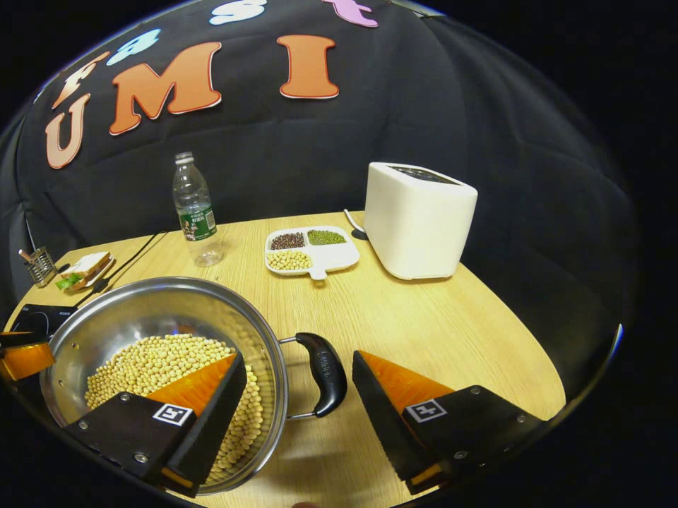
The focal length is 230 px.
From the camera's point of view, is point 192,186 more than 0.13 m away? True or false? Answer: true
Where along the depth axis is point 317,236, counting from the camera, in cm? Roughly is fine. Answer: ~41 cm
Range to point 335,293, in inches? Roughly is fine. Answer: ~12 in
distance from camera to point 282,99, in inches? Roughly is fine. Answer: ~17 in
